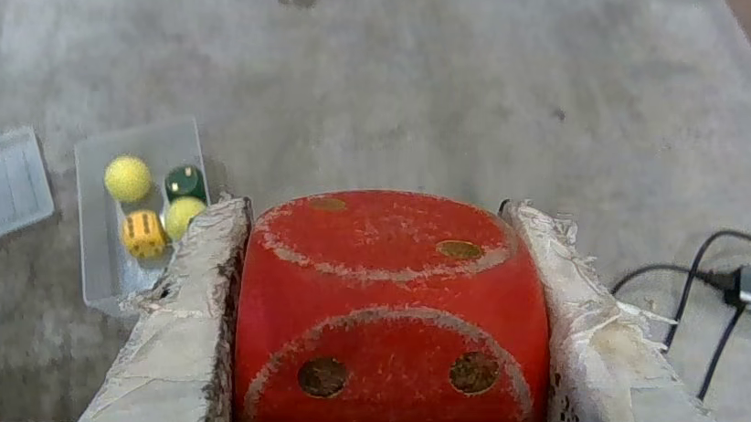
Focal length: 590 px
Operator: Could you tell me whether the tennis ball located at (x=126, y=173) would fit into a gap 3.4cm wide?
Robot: no
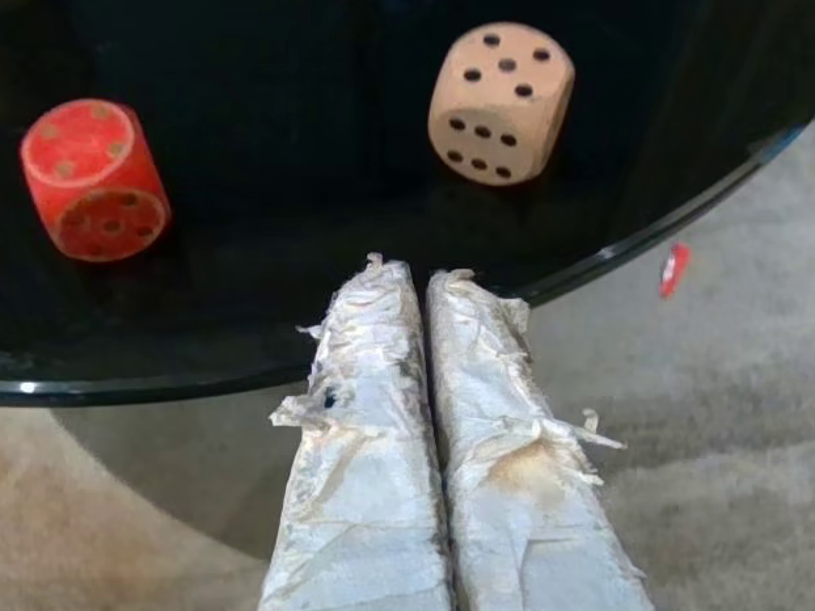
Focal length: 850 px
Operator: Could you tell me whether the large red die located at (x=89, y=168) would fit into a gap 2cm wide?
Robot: no
